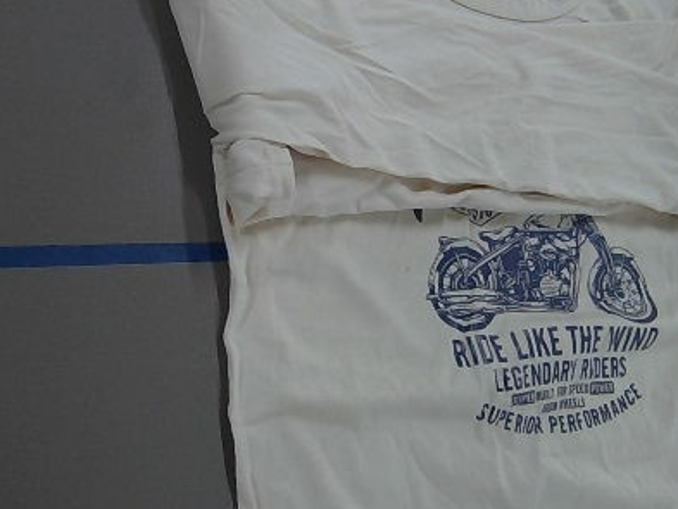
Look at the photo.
What depth does the camera see the point at <539, 330> at? [millimeters] -> The camera is separated from the point at <539, 330> by 490 millimetres.
What is the direct line distance between the point at <495, 502> and the point at <539, 330>? [millimeters] -> The distance from the point at <495, 502> to the point at <539, 330> is 104 millimetres.
Quick one: depth of the point at <59, 78>? [millimeters] -> The point at <59, 78> lies at roughly 383 millimetres from the camera.
Is the camera more than 200 millimetres away from the point at <344, 211>? -> Yes
Is the camera more than 700 millimetres away from the point at <313, 494>? -> No
The point at <495, 502> is how far from the camera? [millimeters] -> The distance from the camera to the point at <495, 502> is 450 millimetres.
depth from camera for the point at <249, 475>
[millimeters] -> From where the picture was taken, the point at <249, 475> is about 387 millimetres away.
Need depth of the point at <649, 28> from the camera. [millimeters] -> From the lens, the point at <649, 28> is about 612 millimetres away.
